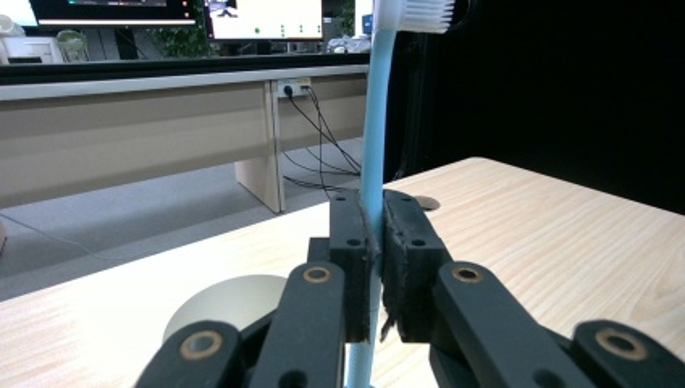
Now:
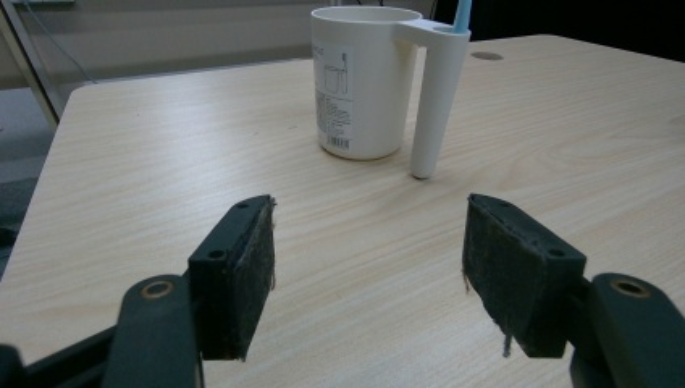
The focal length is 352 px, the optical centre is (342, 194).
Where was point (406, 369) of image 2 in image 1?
out of view
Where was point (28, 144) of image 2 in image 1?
out of view
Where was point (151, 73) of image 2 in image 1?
[69, 195]
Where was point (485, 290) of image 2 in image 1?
on the gripper
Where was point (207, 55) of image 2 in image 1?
[136, 170]
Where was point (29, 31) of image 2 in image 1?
out of view
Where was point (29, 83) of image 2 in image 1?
out of view
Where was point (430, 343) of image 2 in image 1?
out of view
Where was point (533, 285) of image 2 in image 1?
on the gripper
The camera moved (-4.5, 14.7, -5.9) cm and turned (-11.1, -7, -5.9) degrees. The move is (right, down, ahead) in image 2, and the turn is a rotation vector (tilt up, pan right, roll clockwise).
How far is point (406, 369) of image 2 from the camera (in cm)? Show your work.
In image 1: out of view, so can't triangulate
Depth ≈ 13.8 cm
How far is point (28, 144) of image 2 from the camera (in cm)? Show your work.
In image 1: out of view, so can't triangulate
Depth ≈ 127.2 cm
